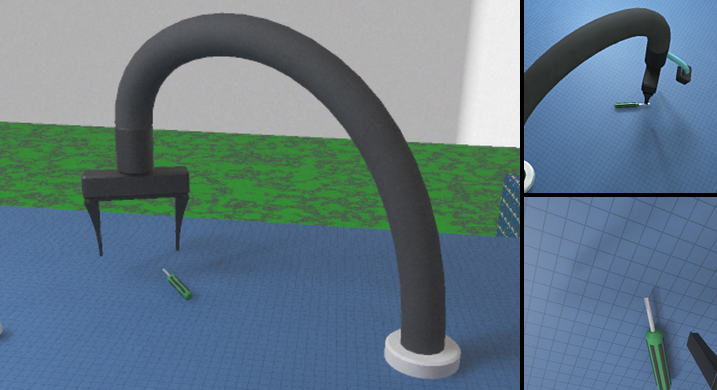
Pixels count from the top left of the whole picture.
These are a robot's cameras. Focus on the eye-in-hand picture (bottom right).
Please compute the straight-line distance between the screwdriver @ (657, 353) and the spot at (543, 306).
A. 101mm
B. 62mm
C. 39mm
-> A
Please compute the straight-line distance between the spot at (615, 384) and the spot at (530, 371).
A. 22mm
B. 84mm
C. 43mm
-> B
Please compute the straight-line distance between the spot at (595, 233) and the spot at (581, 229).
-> 9mm
